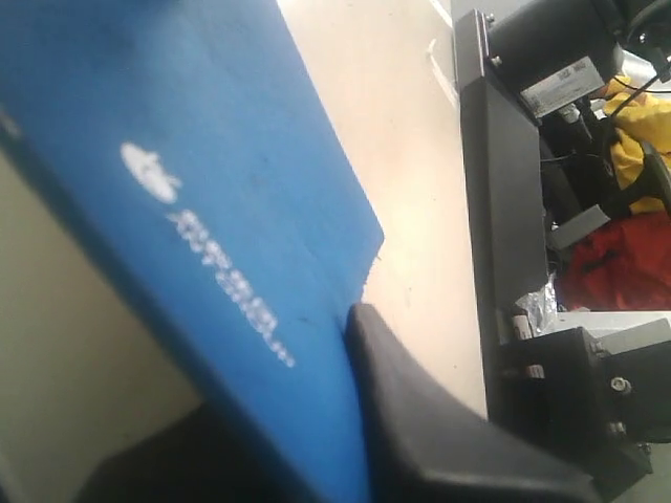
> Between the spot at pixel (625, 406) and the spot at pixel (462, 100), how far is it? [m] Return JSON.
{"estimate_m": 0.256}
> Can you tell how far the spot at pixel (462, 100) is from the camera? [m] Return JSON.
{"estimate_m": 0.417}
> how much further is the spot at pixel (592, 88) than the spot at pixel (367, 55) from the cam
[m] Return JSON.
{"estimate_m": 0.109}
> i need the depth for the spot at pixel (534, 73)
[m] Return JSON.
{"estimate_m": 0.429}
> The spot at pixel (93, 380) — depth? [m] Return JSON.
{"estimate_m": 0.126}
